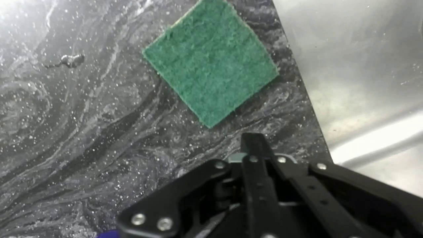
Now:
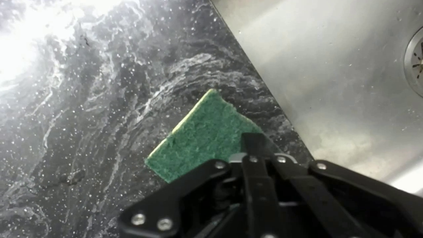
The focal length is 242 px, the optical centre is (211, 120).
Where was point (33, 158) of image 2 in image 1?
[36, 35]
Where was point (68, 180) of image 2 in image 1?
[68, 63]
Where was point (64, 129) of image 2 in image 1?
[66, 10]
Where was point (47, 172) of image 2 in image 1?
[49, 51]
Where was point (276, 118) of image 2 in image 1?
[274, 32]
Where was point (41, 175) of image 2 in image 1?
[44, 54]
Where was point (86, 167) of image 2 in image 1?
[85, 52]
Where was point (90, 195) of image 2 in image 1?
[88, 81]
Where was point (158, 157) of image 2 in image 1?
[155, 48]
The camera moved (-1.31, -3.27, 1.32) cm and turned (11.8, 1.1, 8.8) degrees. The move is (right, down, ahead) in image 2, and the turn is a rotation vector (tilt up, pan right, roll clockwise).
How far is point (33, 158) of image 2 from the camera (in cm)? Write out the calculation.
In image 1: (36, 35)
Lens distortion: small
With the camera's turn undone = (36, 35) rotated by (-11.8, -1.1, -8.8) degrees = (29, 114)
Parallax in y = 114 - 158 = -44 px
Pixels from centre = 114 - 120 = -6 px
Depth = (focal length · move down - pixels from centre · move ahead) / parallax = (242 · (-3.27) - (-6) · 1.32) / (-44) = (-791.34 - (-7.92)) / (-44) = -783.42 / (-44) = 17.8 cm
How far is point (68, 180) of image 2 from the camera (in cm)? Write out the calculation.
In image 1: (68, 63)
Lens distortion: small
With the camera's turn undone = (68, 63) rotated by (-11.8, -1.1, -8.8) degrees = (61, 136)
Parallax in y = 136 - 180 = -44 px
Pixels from centre = 136 - 120 = 16 px
Depth = (focal length · move down - pixels from centre · move ahead) / parallax = (242 · (-3.27) - 16 · 1.32) / (-44) = (-791.34 - 21.12) / (-44) = -812.46 / (-44) = 18.5 cm
